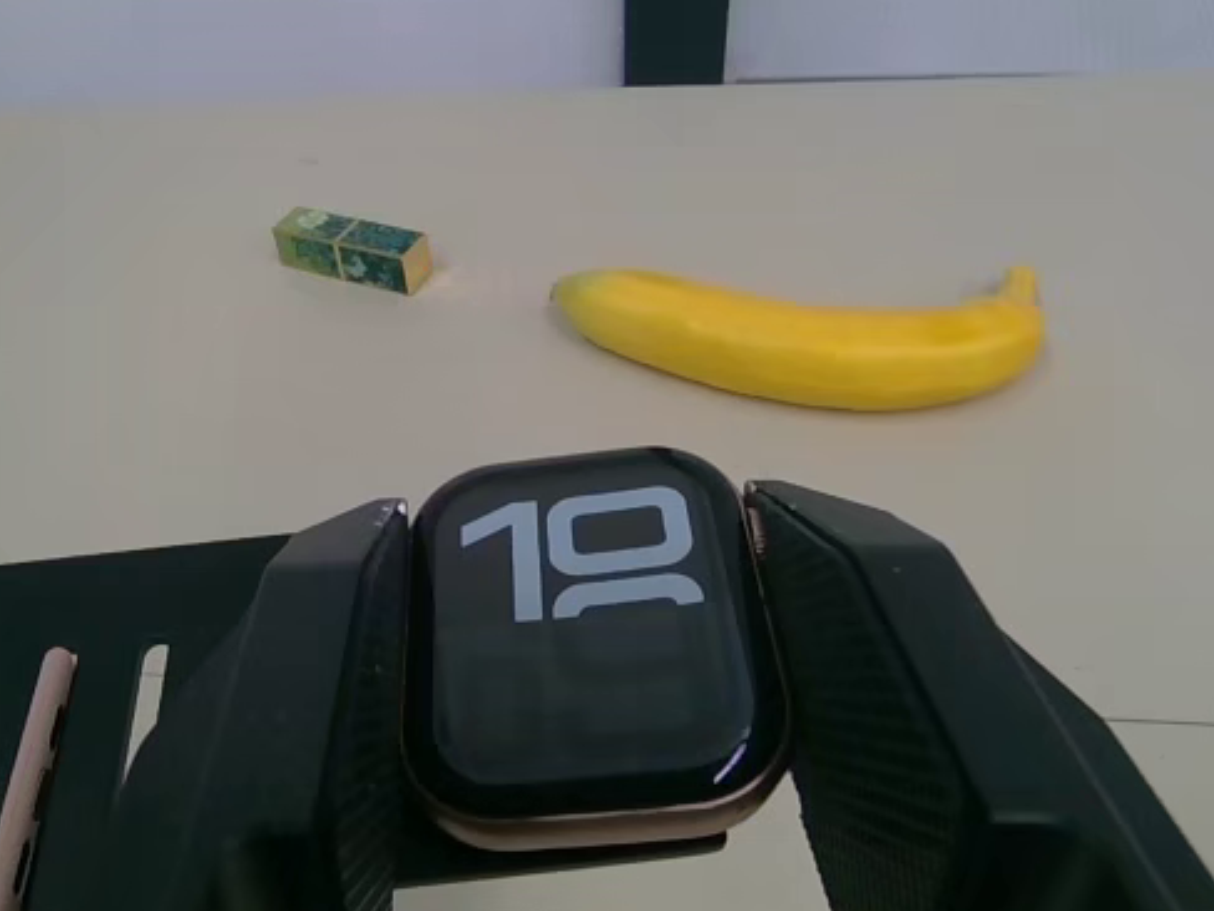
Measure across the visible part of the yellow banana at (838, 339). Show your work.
Physical size ~ 16.1 cm
Opposite edges: (591, 341), (1043, 339)
Size in the image = sqrt((1043 - 591)**2 + (341 - 339)**2) = 452 px
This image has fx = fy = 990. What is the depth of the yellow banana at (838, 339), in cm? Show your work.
Distance = focal length * physical size / size in the image = 990 * 16.1 / 452 = 35.3 cm
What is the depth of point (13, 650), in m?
0.106
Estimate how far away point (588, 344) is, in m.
0.393
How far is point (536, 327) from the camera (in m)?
0.406
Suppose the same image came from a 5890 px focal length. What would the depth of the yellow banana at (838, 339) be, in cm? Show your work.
Distance = focal length * physical size / size in the image = 5890 * 16.1 / 452 = 209.8 cm
